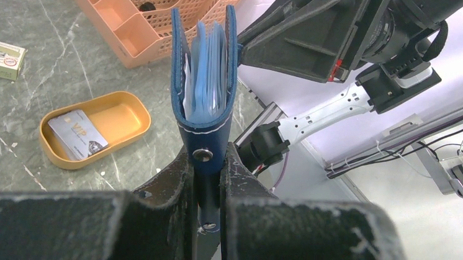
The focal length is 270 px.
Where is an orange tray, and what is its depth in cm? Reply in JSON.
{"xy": [116, 113], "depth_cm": 55.3}
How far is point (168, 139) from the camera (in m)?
0.60
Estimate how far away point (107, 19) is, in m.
0.64
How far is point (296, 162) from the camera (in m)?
0.82
